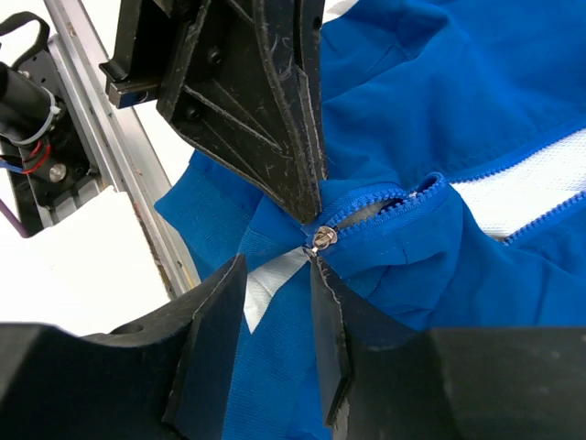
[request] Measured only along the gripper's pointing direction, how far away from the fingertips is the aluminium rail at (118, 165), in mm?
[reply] 190 mm.
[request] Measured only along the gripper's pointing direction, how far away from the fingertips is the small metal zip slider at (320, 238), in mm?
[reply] 19 mm.
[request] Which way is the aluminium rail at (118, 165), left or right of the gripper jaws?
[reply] Left.
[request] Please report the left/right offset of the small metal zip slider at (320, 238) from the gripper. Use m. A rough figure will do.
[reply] 0.02 m to the right.
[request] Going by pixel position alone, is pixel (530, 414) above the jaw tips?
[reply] No.
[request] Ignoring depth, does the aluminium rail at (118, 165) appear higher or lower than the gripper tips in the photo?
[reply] Higher.
